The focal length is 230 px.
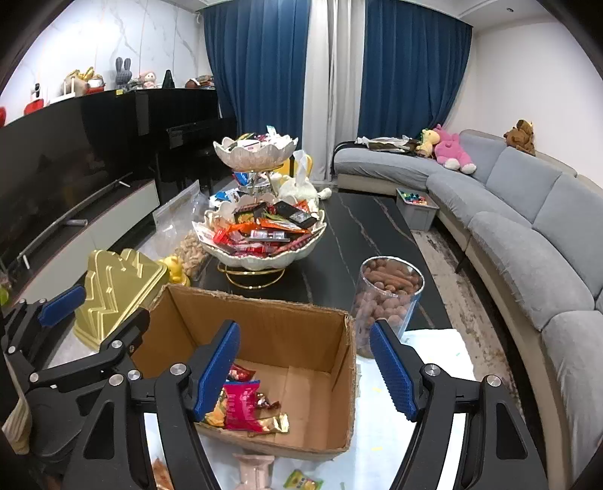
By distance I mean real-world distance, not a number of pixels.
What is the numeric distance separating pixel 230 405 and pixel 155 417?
140 millimetres

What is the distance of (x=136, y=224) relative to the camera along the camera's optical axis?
1.242m

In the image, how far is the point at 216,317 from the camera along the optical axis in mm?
277

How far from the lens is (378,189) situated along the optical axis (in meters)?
1.698

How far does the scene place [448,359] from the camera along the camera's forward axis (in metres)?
0.327

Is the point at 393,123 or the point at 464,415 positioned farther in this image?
the point at 393,123

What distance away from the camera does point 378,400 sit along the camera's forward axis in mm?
286

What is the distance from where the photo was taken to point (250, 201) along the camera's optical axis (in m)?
0.592

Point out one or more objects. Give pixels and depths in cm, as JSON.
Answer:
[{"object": "box", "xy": [264, 324], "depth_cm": 26.8}, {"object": "pink packet", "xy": [241, 407], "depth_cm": 24.0}, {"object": "two-tier shell-shaped bowl stand", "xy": [264, 260], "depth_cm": 40.0}]

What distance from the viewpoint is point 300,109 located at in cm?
203.4

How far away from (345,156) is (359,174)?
18.2 centimetres

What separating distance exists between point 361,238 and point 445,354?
407mm

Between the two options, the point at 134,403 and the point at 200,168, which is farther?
the point at 200,168

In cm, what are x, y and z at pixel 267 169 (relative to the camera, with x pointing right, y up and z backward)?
(-8.1, 19.5, -47.4)

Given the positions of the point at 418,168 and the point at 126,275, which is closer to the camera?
the point at 126,275

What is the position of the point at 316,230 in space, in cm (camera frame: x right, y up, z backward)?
(2.2, 5.7, -45.9)

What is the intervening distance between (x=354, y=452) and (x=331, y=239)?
0.523 meters

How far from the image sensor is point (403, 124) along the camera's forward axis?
2057 millimetres
